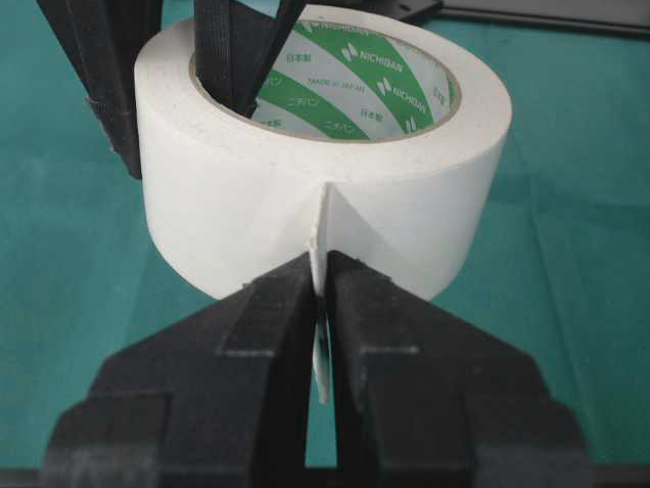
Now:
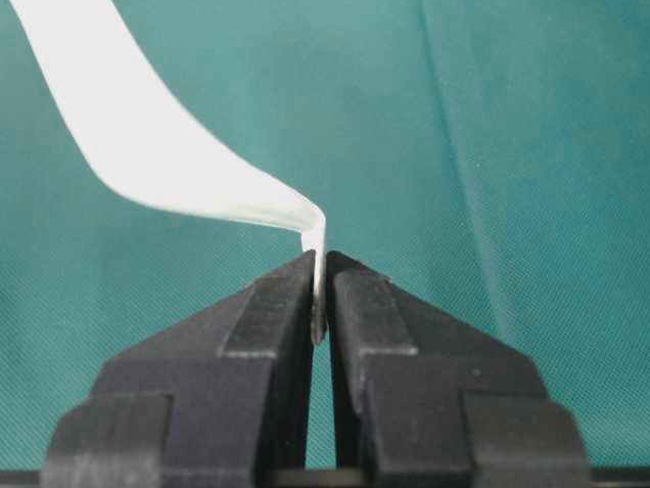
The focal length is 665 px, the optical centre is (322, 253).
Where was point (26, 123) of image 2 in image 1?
hidden
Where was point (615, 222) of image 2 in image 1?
out of view
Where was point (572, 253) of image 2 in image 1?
out of view
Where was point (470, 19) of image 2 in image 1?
[583, 256]
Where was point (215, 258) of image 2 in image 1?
hidden
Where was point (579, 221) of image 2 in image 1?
out of view
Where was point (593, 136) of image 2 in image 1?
out of view
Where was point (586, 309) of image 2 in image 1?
out of view
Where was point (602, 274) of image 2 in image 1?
out of view
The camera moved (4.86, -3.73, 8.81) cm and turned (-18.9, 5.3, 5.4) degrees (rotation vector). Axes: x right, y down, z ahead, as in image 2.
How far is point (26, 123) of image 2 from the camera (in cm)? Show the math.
Match in image 1: hidden, so can't triangulate
Estimated depth ~ 28.4 cm
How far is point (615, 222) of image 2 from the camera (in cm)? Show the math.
Match in image 1: out of view, so can't triangulate
Estimated depth ~ 29.2 cm
